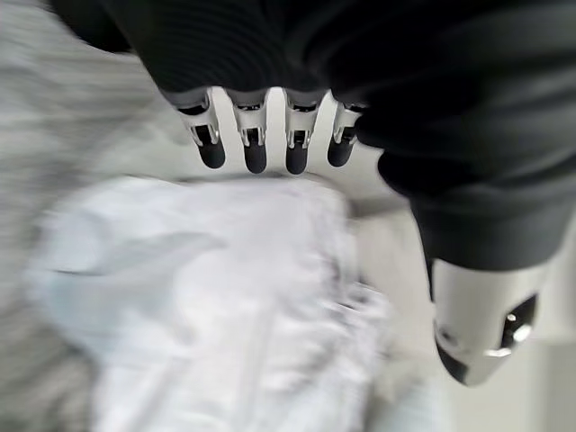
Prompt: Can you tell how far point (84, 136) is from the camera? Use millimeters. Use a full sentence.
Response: Point (84, 136) lies at roughly 574 mm from the camera.

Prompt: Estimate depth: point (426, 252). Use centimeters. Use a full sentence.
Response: Along the camera's viewing axis, point (426, 252) is 6.4 cm out.

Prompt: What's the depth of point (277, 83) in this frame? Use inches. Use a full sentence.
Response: Point (277, 83) has a depth from the camera of 2.7 in.

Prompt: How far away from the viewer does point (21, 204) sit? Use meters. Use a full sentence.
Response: The z-distance from the camera to point (21, 204) is 0.496 m.

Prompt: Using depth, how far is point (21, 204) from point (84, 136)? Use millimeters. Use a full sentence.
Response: distance from point (21, 204) to point (84, 136) is roughly 174 mm

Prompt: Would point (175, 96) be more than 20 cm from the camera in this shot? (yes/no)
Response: no

